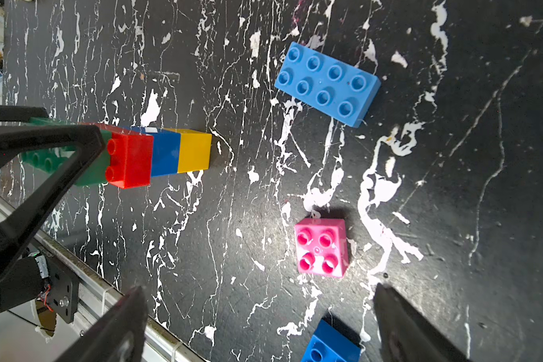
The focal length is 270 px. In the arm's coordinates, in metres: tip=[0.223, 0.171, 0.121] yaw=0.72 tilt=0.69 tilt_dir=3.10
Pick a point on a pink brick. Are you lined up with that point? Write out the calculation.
Pink brick: pixel (319, 235)
Going straight down, the gripper lands at: (337, 230)
Error right in the picture: about -0.011 m
Error up in the picture: about -0.004 m
Picture right, in the arm's axes = (cos(yaw), sin(yaw)) = (cos(0.72), sin(0.72)) = (0.752, 0.659)
Picture up, in the arm's axes = (-sin(yaw), cos(yaw)) = (-0.659, 0.752)
Move = error right * picture right + error up * picture up = -0.011 * (0.752, 0.659) + (-0.004) * (-0.659, 0.752) = (-0.006, -0.010) m
Target = tip + move = (0.223, 0.171) + (-0.006, -0.010) = (0.217, 0.161) m
Length of the move = sqrt((-0.006)^2 + (-0.010)^2) = 0.012 m
Lined up (within 0.02 m)? 0.012 < 0.02, so yes
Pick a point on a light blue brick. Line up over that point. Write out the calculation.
Light blue brick: pixel (333, 86)
Going straight down, the gripper lands at: (337, 230)
Error right in the picture: about -0.003 m
Error up in the picture: about 0.088 m
Picture right, in the arm's axes = (cos(yaw), sin(yaw)) = (cos(0.72), sin(0.72)) = (0.752, 0.659)
Picture up, in the arm's axes = (-sin(yaw), cos(yaw)) = (-0.659, 0.752)
Move = error right * picture right + error up * picture up = -0.003 * (0.752, 0.659) + 0.088 * (-0.659, 0.752) = (-0.060, 0.064) m
Target = tip + move = (0.223, 0.171) + (-0.060, 0.064) = (0.163, 0.235) m
Length of the move = sqrt((-0.060)^2 + 0.064^2) = 0.088 m
Already lined up (within 0.02 m)? 0.088 >= 0.02, so no
